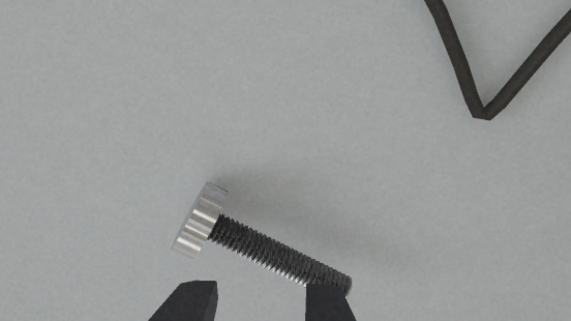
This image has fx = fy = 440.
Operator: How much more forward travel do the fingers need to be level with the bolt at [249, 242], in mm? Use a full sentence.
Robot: Projected onto the approach axis, the distance from the fingertips to the bolt at [249, 242] comes to 22 mm.
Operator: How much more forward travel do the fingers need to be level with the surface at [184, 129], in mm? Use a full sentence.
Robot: Projected onto the approach axis, the distance from the fingertips to the surface at [184, 129] comes to 34 mm.
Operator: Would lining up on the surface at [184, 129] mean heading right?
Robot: No
